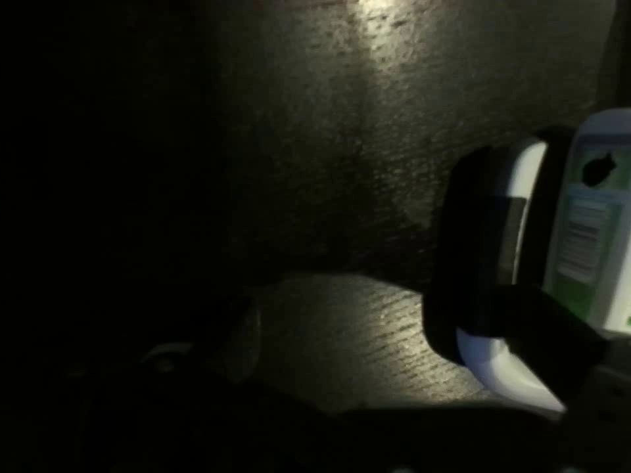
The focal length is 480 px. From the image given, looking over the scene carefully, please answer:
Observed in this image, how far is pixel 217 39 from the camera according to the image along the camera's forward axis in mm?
135

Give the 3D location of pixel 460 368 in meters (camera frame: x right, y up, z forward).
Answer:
(0.054, -0.050, 0.185)

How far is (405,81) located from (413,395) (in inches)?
4.36

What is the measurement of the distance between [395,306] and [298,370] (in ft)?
0.132

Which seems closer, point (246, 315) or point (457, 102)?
point (246, 315)

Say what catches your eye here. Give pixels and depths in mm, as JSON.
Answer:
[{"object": "brush", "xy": [607, 217], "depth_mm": 152}]

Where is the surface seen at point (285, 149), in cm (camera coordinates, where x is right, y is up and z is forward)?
(-0.9, 2.7, 14.7)

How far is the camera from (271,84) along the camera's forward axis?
0.142 metres

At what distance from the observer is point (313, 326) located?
0.160 meters

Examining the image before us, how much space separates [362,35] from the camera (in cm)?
14.9

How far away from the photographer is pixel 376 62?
0.499ft

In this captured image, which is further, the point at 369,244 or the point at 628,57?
the point at 628,57

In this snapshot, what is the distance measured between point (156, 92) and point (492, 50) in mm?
111

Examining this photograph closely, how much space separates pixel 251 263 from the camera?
0.149m

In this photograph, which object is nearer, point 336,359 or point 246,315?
point 246,315

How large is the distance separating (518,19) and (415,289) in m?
0.098

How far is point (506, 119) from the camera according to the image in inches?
6.79

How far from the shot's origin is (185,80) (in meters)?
0.134
